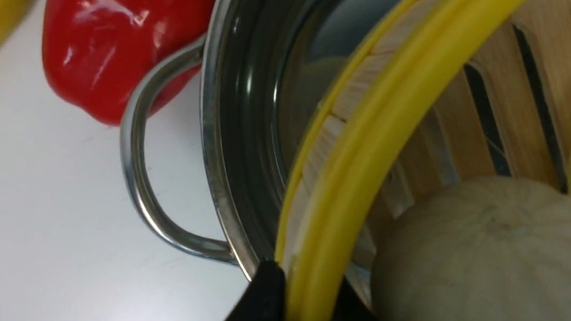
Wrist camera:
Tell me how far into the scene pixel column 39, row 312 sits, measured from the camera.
around 10.6 in
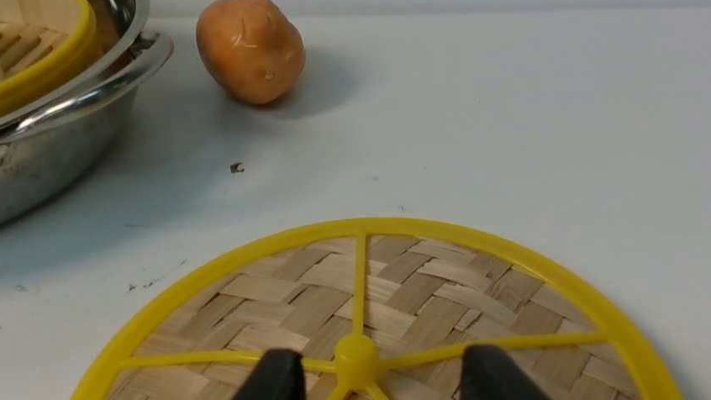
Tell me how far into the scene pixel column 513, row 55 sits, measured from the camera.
around 19.7 in
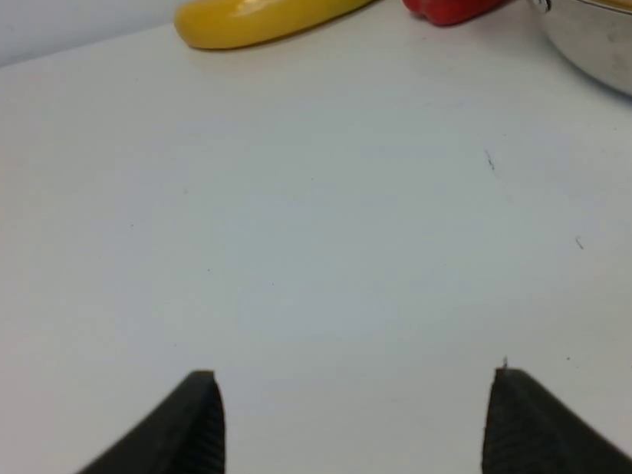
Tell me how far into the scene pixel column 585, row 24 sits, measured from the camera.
around 13.1 in
